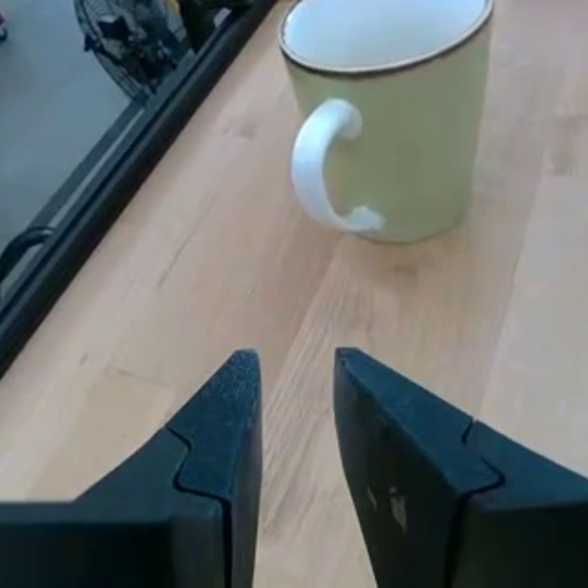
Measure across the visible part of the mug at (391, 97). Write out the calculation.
Actual size ≈ 8.8 cm
Edge pixels: (294, 87), (482, 107)
Apparent size = sqrt((482 - 294)^2 + (107 - 87)^2) = 189 px
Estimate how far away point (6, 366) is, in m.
0.35
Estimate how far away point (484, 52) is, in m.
0.25
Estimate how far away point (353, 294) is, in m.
0.32
